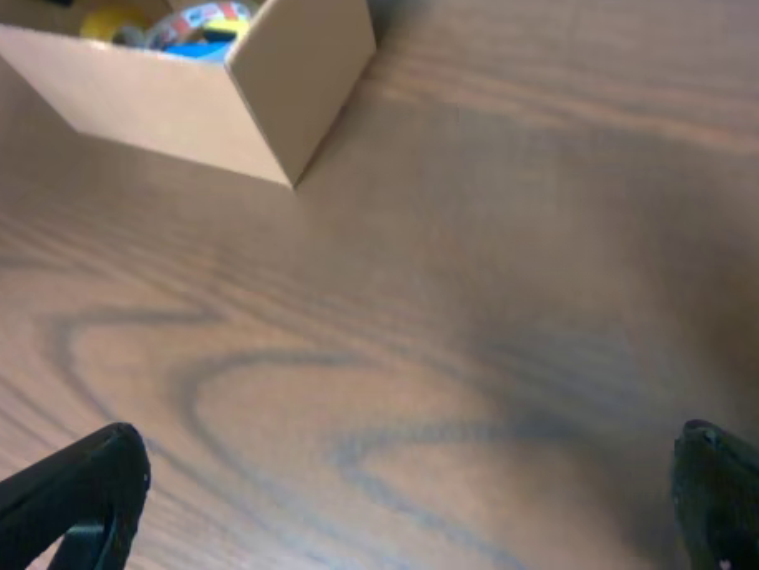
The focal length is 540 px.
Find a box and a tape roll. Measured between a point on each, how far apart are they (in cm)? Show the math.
Box: pixel (237, 115), depth: about 28.8 cm
Tape roll: pixel (179, 30), depth: about 39.6 cm
Gap in the image plane: about 12.2 cm
Depth gap = 39.6 - 28.8 = 10.8 cm
Distance = sqrt(gap in the image plane^2 + depth gap^2) = sqrt(12.2^2 + 10.8^2) = 16.3 cm
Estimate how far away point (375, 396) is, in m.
0.268
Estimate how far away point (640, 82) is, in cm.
34.0
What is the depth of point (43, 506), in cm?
7.0
